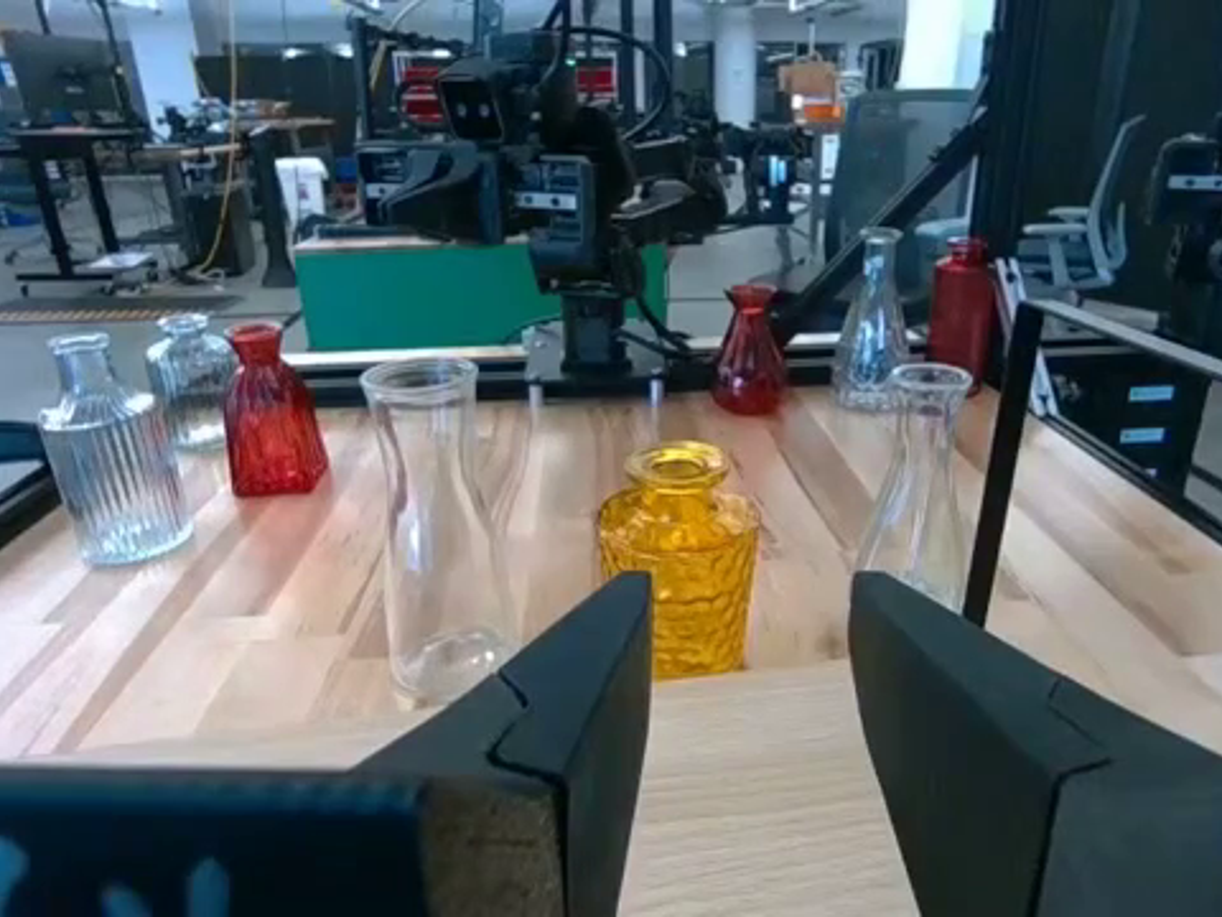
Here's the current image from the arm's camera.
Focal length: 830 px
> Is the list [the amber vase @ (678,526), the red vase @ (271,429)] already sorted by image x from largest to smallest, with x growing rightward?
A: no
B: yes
B
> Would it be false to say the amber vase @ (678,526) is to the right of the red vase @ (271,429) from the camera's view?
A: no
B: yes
A
